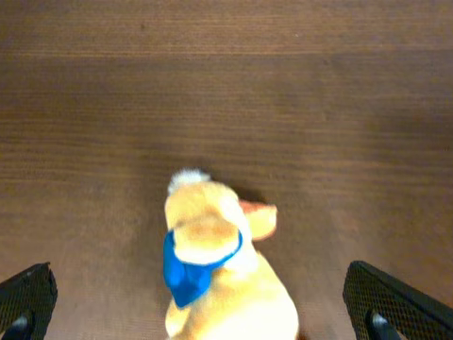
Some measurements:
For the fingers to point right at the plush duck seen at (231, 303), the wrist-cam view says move down.
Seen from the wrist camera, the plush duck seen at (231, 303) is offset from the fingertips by 1.5 cm to the right.
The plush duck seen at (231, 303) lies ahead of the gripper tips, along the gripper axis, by 3.5 cm.
